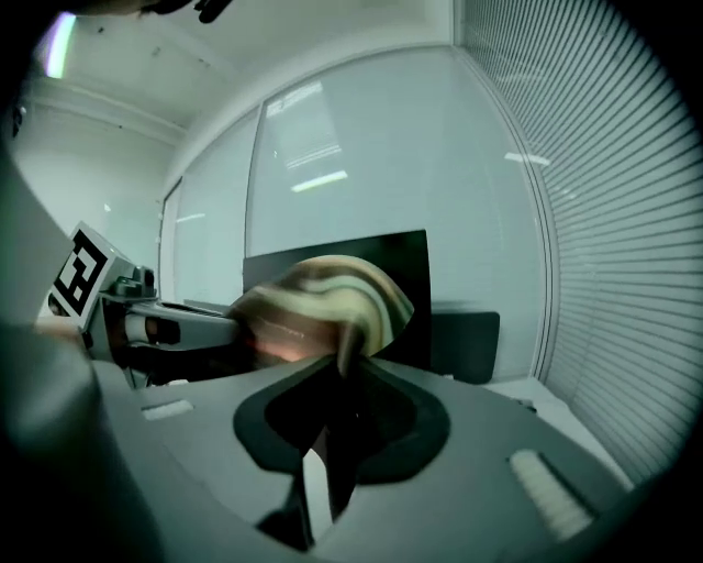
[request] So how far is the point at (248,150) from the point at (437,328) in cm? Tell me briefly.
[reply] About 121.0 centimeters.
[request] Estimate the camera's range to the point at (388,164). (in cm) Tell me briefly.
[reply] Roughly 47.2 centimeters.
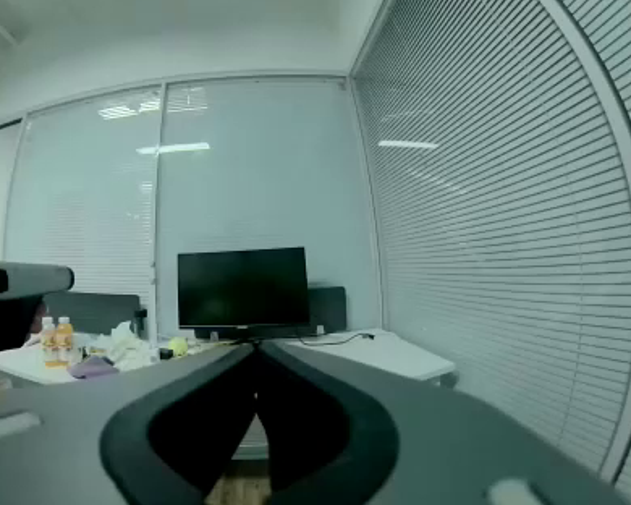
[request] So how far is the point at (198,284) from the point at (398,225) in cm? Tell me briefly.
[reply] About 93.0 centimeters.
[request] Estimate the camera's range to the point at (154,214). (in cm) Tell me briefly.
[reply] Roughly 105.8 centimeters.
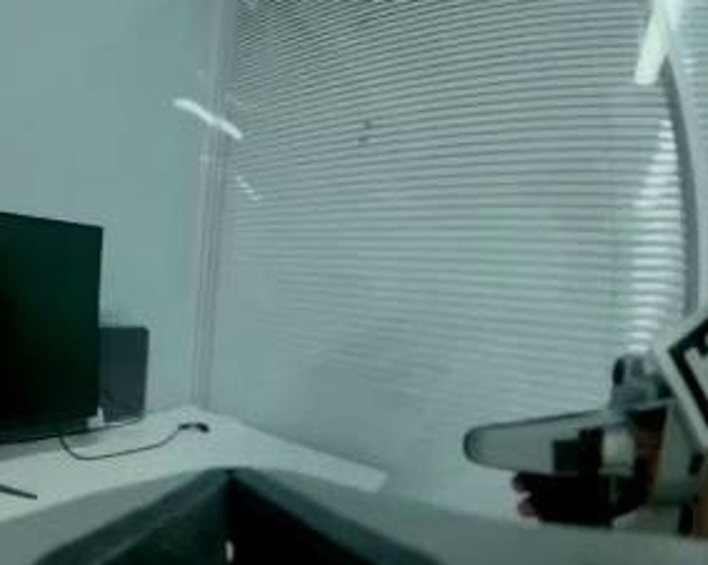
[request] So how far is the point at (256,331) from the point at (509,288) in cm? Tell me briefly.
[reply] About 56.6 centimeters.
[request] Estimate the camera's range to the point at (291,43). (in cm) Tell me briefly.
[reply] Roughly 92.7 centimeters.
